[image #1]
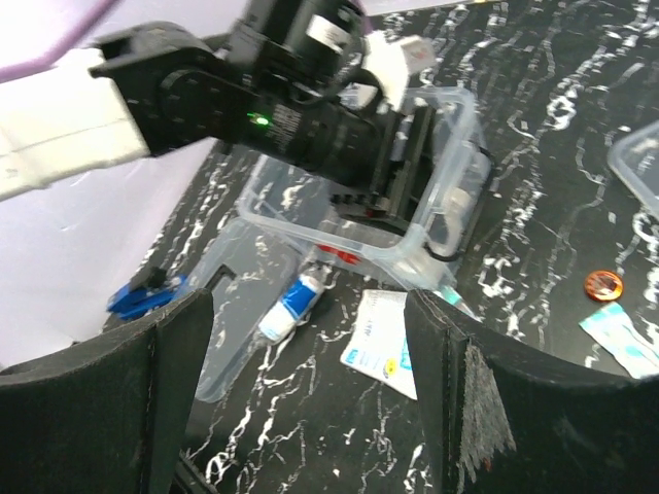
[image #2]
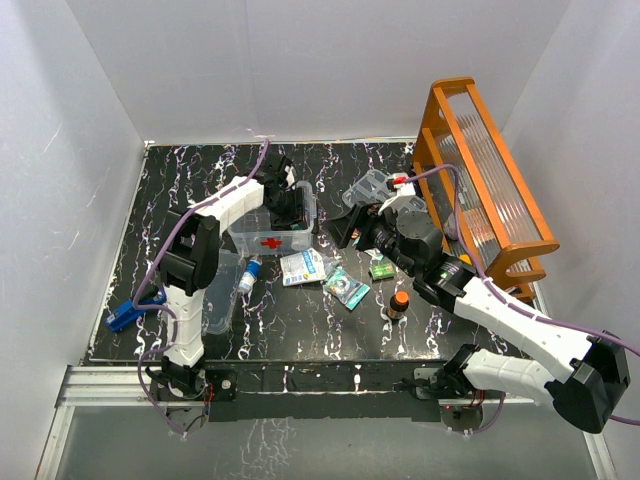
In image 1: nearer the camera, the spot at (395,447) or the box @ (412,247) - the box @ (412,247)
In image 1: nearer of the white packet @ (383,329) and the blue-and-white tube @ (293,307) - the white packet
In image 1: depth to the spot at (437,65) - 0.54 m
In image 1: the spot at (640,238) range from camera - 0.33 m
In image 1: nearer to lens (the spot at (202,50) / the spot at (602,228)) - the spot at (202,50)
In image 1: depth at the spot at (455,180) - 0.32 m
